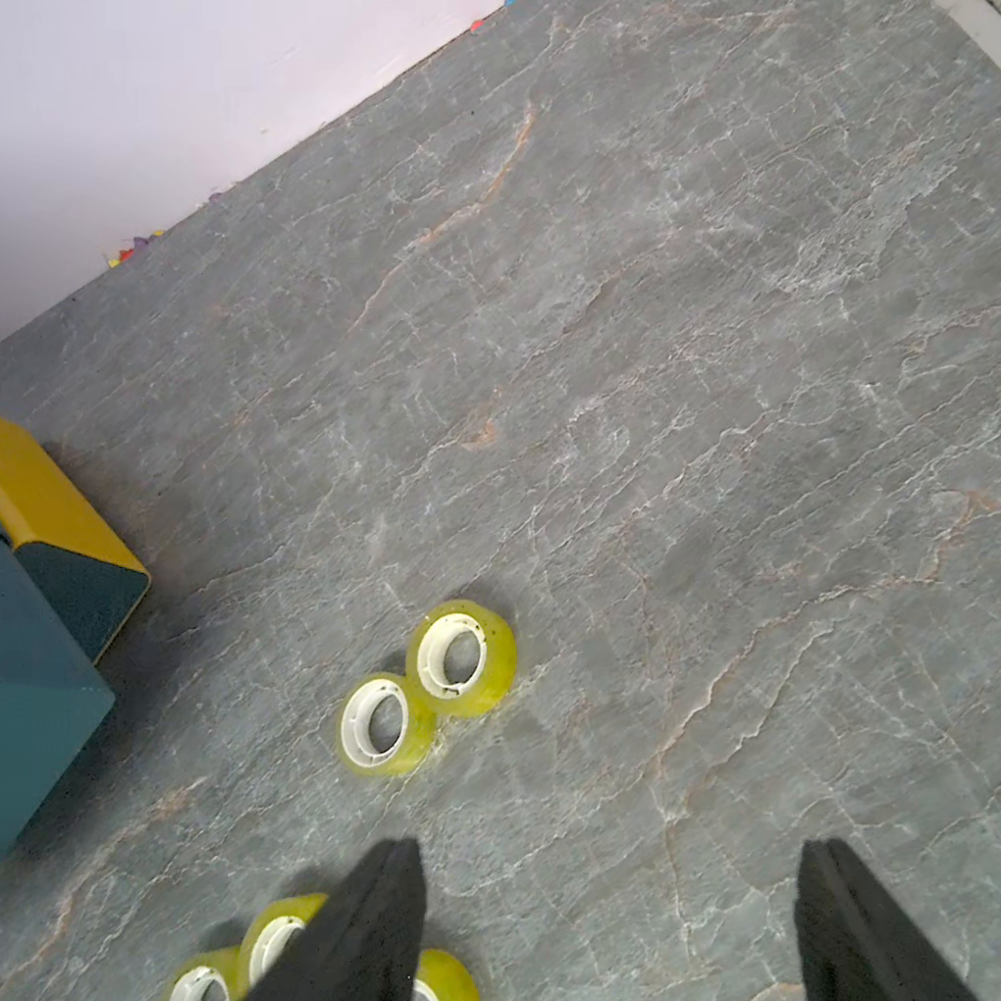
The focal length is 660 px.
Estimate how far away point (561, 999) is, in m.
0.256
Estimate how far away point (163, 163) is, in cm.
49.4
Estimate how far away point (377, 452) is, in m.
0.375
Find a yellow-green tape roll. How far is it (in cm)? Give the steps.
Position in the image: (456, 619)
Opposite edges: (418, 627), (505, 692)
Span in the image = sqrt((505 - 418)**2 + (692 - 627)**2) = 109 px
Real span ~ 5.1 cm
Distance = focal length * real span / span in the image = 660 * 5.1 / 109 = 30.9 cm
